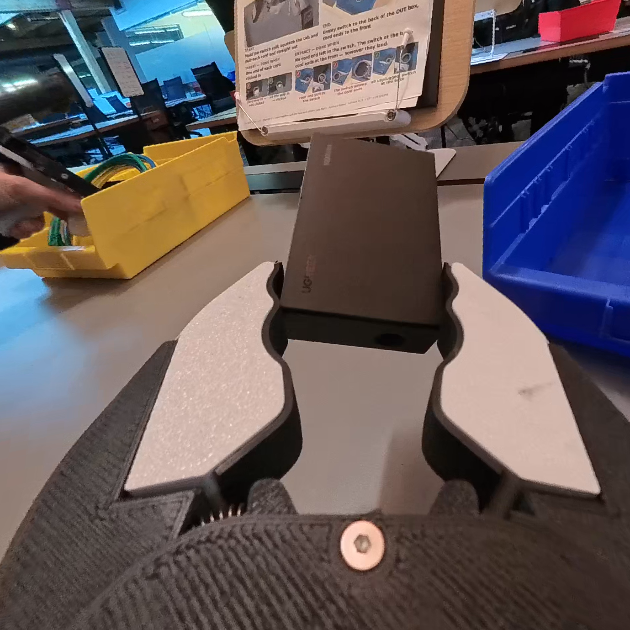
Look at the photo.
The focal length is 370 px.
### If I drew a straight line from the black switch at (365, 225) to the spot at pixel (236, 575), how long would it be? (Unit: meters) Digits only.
0.103

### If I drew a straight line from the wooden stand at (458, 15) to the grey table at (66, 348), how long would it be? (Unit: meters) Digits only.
0.508

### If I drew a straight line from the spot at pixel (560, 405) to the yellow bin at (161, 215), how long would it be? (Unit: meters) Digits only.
0.507

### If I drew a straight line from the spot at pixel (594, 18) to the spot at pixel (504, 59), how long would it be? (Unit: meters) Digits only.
0.359

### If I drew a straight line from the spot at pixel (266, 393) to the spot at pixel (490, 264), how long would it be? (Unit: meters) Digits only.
0.170

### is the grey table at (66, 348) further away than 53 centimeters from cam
No.

